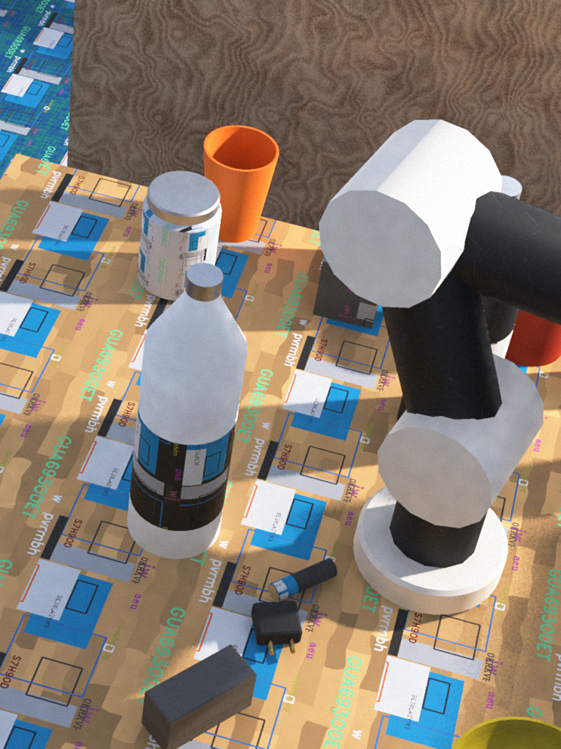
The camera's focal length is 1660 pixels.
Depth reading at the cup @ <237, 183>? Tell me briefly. It's roughly 1.80 meters from the lens.
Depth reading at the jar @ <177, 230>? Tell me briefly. It's roughly 1.72 meters from the lens.
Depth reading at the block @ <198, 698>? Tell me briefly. It's roughly 1.37 meters from the lens.
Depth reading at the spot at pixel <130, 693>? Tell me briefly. It's roughly 1.43 meters from the lens.
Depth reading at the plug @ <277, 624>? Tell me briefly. It's roughly 1.48 meters from the lens.
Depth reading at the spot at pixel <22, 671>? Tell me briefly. It's roughly 1.43 meters from the lens.
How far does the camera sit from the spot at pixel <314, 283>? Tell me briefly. It's 1.84 meters away.
